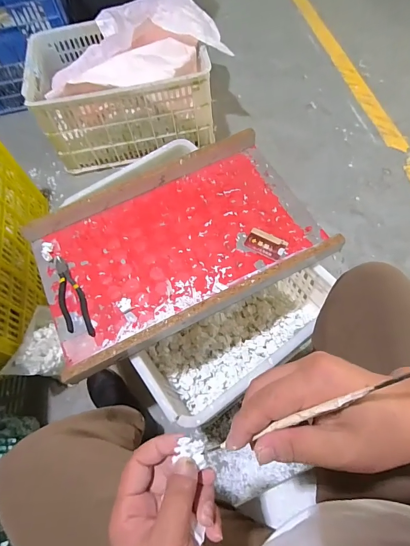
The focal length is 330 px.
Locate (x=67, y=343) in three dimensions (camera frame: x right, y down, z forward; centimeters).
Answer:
(-27.1, 13.9, 65.3)

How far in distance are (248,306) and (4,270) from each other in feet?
2.10

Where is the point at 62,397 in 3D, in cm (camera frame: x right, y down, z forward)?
(-39.5, 34.7, 91.7)

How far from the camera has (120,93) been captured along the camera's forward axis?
1.02m

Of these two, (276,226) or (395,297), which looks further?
(276,226)

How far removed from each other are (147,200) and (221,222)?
0.19 meters

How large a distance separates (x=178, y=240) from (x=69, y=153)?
72.3 cm

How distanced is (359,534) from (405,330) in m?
0.26

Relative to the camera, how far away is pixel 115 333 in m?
0.66

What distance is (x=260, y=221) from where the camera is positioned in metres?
0.75

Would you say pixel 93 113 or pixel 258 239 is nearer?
pixel 258 239

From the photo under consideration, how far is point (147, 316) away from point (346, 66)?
1.43m

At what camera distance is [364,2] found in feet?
5.00

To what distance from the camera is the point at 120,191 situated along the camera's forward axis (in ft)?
2.57

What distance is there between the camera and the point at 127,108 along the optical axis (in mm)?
1078

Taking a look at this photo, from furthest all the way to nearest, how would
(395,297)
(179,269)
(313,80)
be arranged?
(313,80) → (179,269) → (395,297)

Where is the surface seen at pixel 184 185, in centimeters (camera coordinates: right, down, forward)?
(-5.0, -21.3, 80.5)

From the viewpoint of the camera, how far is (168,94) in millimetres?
1050

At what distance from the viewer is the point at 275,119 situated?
4.398 ft

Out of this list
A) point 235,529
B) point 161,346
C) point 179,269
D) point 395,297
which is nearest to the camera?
point 235,529

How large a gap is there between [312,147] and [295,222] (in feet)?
2.23

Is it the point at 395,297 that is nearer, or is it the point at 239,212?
the point at 395,297

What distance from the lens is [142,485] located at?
26.4 centimetres
